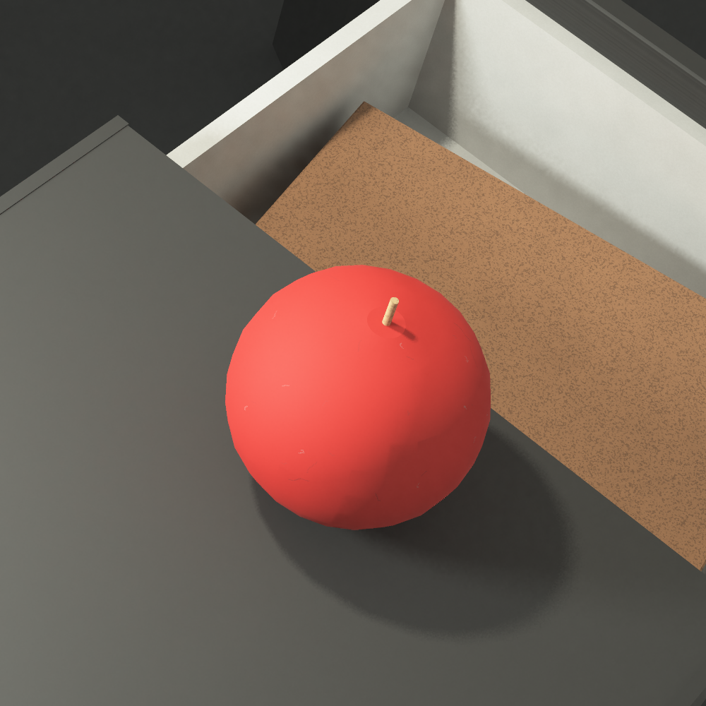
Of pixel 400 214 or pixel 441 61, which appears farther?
pixel 441 61

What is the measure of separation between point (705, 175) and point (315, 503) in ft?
0.955

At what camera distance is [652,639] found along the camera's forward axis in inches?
26.39

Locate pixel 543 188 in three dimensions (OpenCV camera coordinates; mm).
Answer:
(80, -69, 917)

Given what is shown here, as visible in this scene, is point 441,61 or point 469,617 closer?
point 469,617

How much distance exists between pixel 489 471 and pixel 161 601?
0.119m

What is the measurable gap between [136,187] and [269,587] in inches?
6.25

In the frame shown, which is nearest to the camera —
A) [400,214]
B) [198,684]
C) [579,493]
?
[198,684]

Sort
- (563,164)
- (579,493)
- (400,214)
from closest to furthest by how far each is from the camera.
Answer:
(579,493) → (400,214) → (563,164)

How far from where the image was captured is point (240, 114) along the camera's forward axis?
2.636 feet

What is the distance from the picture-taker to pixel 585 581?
678mm

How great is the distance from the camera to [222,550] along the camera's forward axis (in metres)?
0.656

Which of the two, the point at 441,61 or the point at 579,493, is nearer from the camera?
the point at 579,493

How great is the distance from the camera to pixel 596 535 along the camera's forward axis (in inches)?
27.15

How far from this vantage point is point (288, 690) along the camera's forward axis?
0.632 m

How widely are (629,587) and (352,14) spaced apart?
5.276ft

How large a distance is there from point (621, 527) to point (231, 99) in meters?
1.729

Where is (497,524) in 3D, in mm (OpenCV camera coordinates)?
(45, 54, 684)

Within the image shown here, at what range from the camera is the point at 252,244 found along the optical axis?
731mm

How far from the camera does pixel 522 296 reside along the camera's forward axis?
829mm

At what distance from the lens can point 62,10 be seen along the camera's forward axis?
2.402 m

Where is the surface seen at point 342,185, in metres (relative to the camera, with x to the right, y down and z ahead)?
(-0.004, -0.065, 0.843)

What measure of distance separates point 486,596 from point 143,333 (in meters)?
0.138
